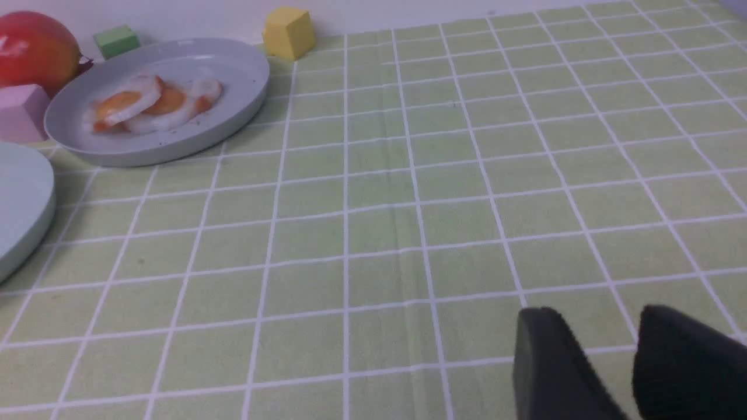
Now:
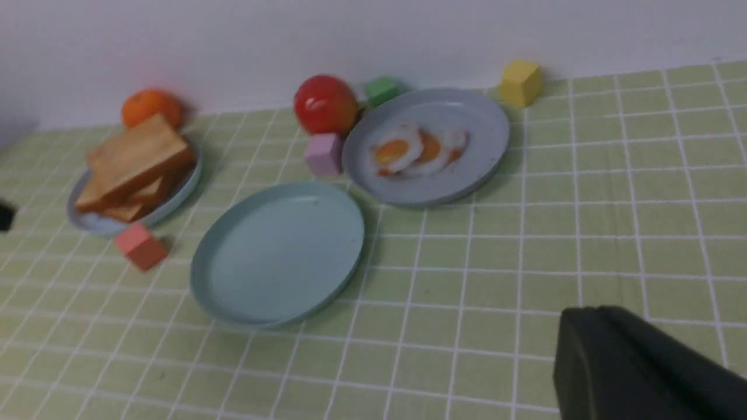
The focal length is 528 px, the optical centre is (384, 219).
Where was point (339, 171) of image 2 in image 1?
[43, 134]
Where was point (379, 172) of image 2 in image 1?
[95, 128]
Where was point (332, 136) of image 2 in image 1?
[33, 88]
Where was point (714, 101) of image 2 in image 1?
[488, 44]
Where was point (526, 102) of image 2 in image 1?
[296, 55]
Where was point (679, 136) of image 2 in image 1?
[454, 75]
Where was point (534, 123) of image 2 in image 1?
[304, 74]
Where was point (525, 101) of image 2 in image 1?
[294, 53]
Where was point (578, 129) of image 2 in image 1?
[351, 76]
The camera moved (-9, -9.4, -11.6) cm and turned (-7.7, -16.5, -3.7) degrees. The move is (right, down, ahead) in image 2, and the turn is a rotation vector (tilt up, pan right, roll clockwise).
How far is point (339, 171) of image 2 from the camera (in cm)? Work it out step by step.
In image 1: (43, 134)
Lens distortion: small
Corrected for the turn = (43, 134) rotated by (7.7, 16.5, 3.7) degrees = (230, 59)
Parallax in y = 59 - 171 = -112 px
Pixels from centre = 59 - 219 = -160 px
Depth = (focal length * move down - pixels from centre * move ahead) / parallax = (528 * (-9.4) - (-160) * (-11.6)) / (-112) = (-4963.2 - 1856) / (-112) = -6819.2 / (-112) = 60.9 cm
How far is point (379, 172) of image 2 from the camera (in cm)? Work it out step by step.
In image 1: (95, 128)
Lens distortion: small
Corrected for the turn = (95, 128) rotated by (7.7, 16.5, 3.7) degrees = (272, 53)
Parallax in y = 53 - 172 = -119 px
Pixels from centre = 53 - 219 = -166 px
Depth = (focal length * move down - pixels from centre * move ahead) / parallax = (528 * (-9.4) - (-166) * (-11.6)) / (-119) = (-4963.2 - 1925.6) / (-119) = -6888.8 / (-119) = 57.9 cm
